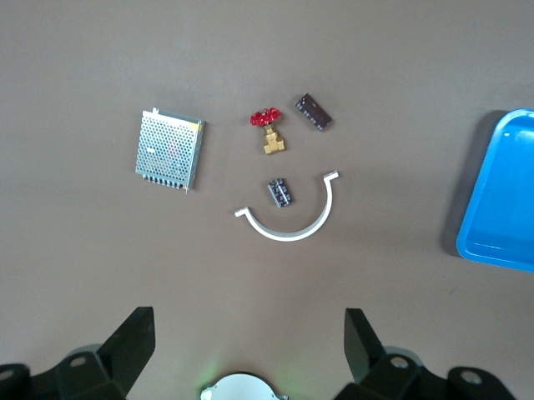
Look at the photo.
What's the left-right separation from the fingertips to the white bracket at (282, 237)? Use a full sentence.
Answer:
To be in line with the white bracket at (282, 237), the fingertips should slide 3.3 centimeters to the right.
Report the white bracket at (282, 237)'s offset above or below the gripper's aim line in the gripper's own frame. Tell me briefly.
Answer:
Move the gripper 3.8 centimeters down.
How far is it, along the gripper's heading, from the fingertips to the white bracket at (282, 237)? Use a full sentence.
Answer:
Measured along the approach axis, the fingertips are short of the white bracket at (282, 237) by 43.6 centimeters.
